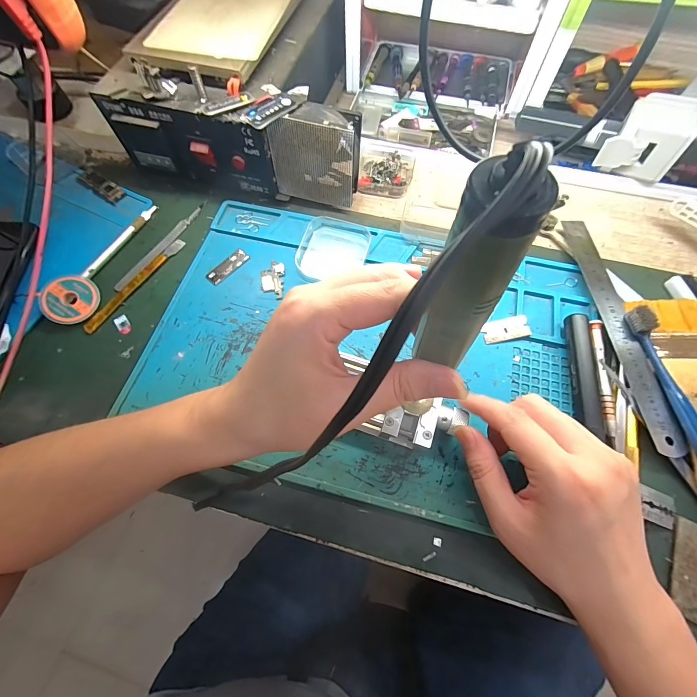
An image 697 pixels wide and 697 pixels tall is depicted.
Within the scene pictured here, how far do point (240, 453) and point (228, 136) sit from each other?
0.894 ft

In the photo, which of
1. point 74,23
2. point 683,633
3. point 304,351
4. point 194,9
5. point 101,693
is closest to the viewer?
point 304,351

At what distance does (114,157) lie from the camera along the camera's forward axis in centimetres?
37.6

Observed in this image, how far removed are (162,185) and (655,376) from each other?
1.598 feet

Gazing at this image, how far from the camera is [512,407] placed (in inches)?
8.24

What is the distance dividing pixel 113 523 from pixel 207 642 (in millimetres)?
655

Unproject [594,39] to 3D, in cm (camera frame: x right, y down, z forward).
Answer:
(29.2, -36.7, 39.3)

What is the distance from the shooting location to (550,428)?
199 mm

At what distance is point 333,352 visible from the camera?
150 millimetres

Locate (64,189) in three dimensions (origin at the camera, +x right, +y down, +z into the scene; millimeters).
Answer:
(-293, -164, 341)

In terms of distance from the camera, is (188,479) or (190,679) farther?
(190,679)

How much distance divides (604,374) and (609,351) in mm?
21

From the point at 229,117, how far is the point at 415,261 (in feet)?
0.665

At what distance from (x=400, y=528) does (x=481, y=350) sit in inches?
6.14

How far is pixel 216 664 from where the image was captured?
14.38 inches

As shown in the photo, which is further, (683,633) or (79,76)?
(79,76)

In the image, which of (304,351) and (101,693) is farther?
(101,693)

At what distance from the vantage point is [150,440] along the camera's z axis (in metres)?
0.176

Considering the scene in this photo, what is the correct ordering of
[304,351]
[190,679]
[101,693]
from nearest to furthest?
[304,351]
[190,679]
[101,693]

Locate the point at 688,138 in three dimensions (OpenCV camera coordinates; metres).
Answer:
(0.305, -0.188, 0.296)

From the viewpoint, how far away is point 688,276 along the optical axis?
29.8 cm

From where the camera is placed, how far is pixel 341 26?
0.369 m

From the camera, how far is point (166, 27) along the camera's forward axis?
11.92 inches
